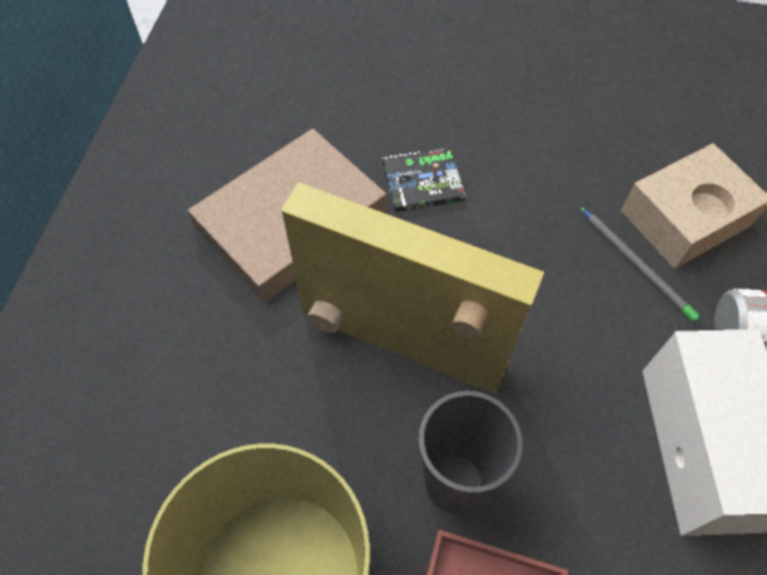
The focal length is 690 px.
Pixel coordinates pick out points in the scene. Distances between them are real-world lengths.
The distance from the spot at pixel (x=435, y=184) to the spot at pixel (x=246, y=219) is 18.6 centimetres.
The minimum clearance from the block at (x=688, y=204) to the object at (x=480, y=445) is 26.3 centimetres.
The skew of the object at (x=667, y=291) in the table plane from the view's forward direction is 35°.
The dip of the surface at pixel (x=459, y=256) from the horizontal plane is 0°.
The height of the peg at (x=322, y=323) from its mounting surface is 1.3 centimetres.
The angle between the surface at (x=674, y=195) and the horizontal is 0°.
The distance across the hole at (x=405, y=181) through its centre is 1.5 centimetres.
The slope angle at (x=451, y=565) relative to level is 0°.
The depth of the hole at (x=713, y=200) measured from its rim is 1.5 centimetres.
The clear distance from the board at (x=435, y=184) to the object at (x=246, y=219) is 0.9 centimetres.
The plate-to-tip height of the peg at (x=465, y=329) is 1.7 centimetres.
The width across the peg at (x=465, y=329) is 2.0 centimetres.
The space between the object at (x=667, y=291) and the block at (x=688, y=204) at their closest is 2.2 centimetres.
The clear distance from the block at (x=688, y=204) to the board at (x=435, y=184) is 15.3 centimetres.
